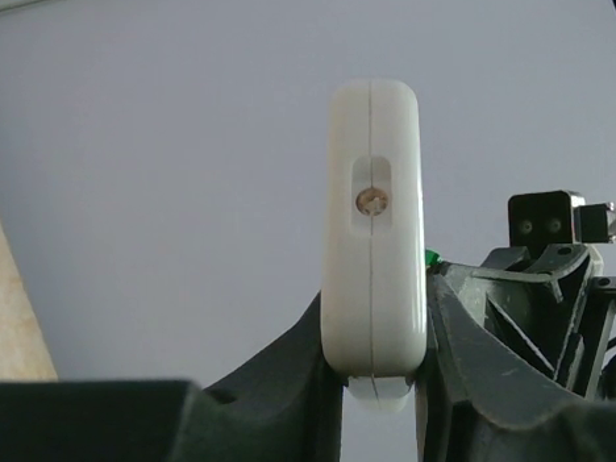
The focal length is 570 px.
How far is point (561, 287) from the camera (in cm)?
28.0
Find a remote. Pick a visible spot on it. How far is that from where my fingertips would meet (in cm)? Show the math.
Where the fingertips would meet: at (388, 286), depth ≈ 14.9 cm
Remote: at (374, 238), depth ≈ 9.1 cm
Ahead = object depth − fingertip depth = 9.1 − 14.9 = -5.8 cm
Right of the fingertips ≈ -0.2 cm
Down from the fingertips ≈ -1.5 cm
Distance = √(ahead² + right² + down²) = √((-5.8)² + (-0.2)² + (-1.5)²) = 6.0 cm
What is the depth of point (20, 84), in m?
0.73
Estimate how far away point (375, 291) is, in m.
0.09
